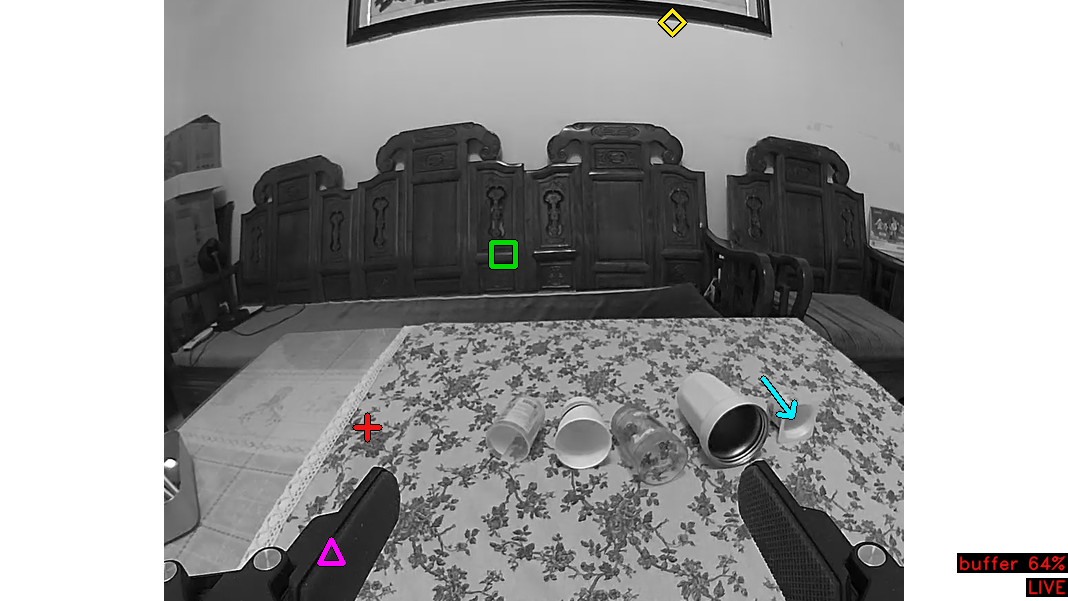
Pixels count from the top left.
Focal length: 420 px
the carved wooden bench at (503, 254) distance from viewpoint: 159.8 cm.
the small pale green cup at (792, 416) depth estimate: 48.5 cm.
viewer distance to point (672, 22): 139.4 cm.
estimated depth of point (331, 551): 7.3 cm.
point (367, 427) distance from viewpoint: 58.8 cm.
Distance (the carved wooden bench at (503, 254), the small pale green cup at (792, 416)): 125.3 cm.
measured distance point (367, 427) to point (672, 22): 176.4 cm.
